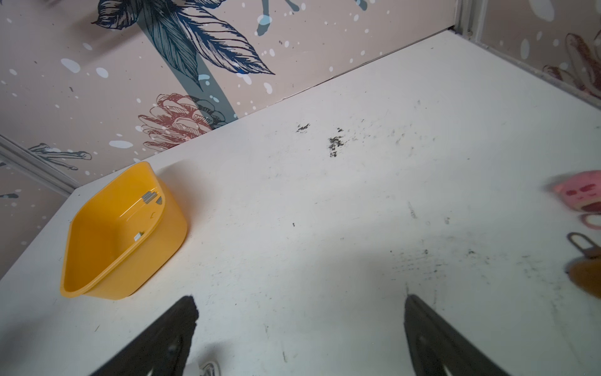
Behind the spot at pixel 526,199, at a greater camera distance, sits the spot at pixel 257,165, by 0.193 m.
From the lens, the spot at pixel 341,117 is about 0.389 m away.
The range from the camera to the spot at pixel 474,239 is 0.200 m.
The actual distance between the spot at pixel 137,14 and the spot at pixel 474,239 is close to 0.671 m.
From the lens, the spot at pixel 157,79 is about 0.520 m away.
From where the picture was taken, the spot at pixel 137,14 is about 0.435 m away.
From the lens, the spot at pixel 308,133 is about 0.399 m away.
